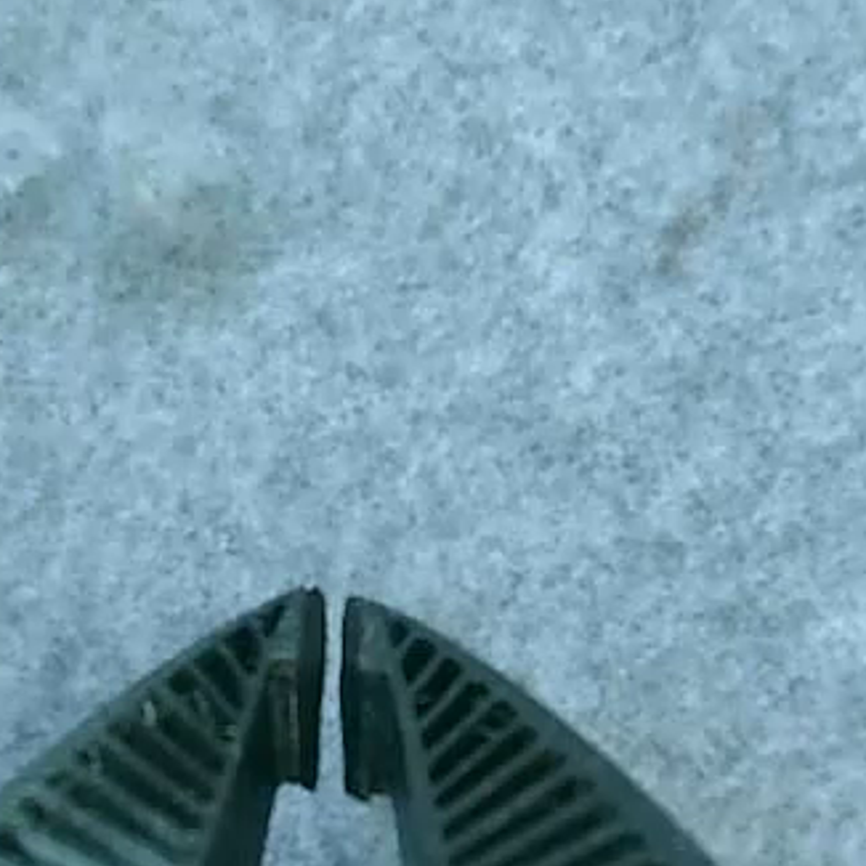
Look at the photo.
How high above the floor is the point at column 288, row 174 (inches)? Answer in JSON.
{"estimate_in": 0.0}
